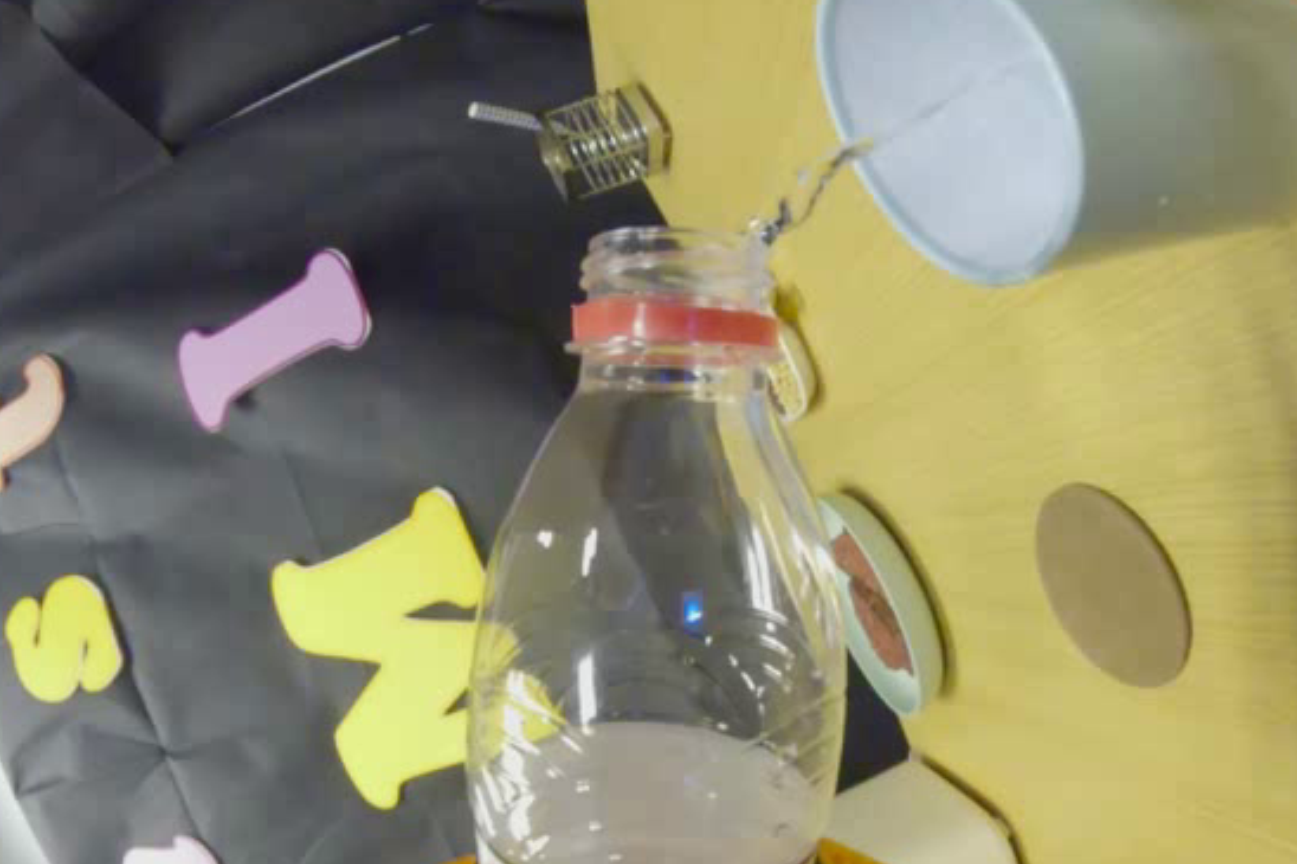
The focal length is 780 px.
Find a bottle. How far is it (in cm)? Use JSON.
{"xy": [656, 654], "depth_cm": 10.6}
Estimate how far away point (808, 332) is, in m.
0.587
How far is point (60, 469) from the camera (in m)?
0.969
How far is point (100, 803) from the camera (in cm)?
96.7
